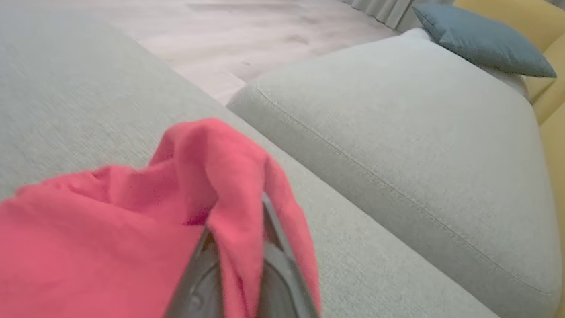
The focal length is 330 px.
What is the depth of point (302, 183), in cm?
32.4
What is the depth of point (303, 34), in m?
2.04
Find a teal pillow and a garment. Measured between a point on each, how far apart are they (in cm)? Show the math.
Teal pillow: at (475, 36), depth ≈ 124.4 cm
Garment: at (4, 302), depth ≈ 10.4 cm
Difference in the image plane ≈ 114.2 cm
Depth difference = 124.4 - 10.4 = 114.0 cm
Total distance = √(difference in the image plane² + depth difference²) = √(114.2² + 114.0²) = 161.4 cm
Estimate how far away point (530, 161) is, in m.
0.65
